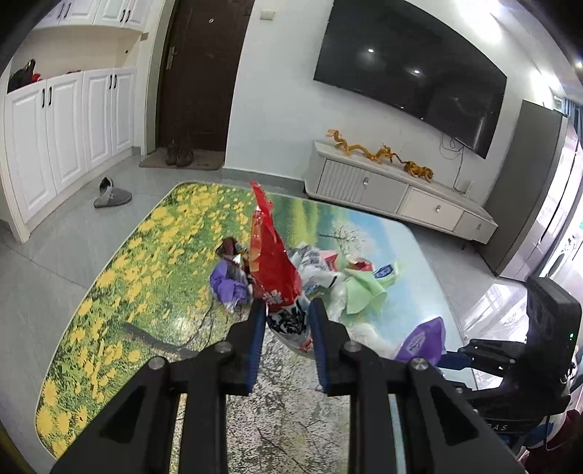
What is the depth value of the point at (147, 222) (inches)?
approx. 13.6 in
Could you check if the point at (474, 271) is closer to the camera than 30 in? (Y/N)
N
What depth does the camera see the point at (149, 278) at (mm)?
approx. 260 mm
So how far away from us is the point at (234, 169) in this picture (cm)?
approx. 154.3 cm
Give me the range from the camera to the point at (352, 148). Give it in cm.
approx. 127.9 cm
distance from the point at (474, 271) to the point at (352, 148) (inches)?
approx. 55.2 in
